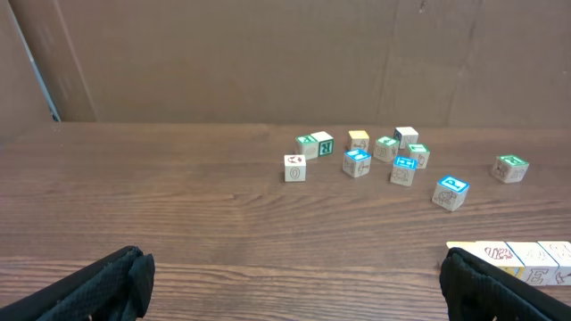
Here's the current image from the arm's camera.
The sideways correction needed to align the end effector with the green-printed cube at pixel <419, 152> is 0.207m right.
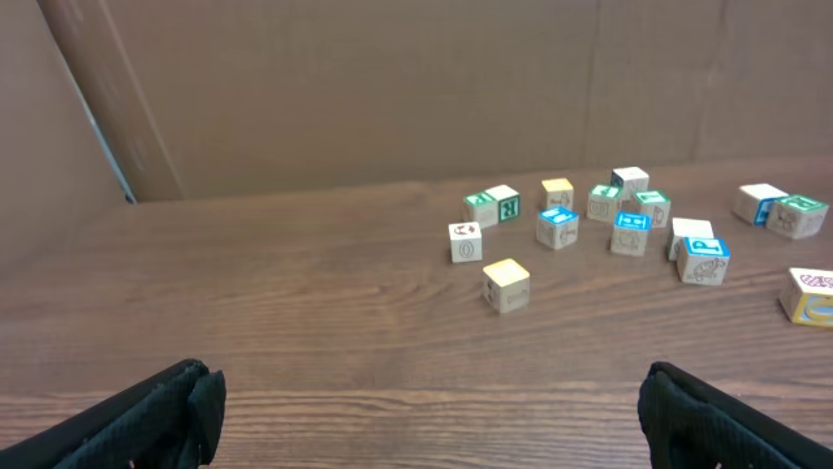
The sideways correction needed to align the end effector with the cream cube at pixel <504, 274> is 0.072m right.
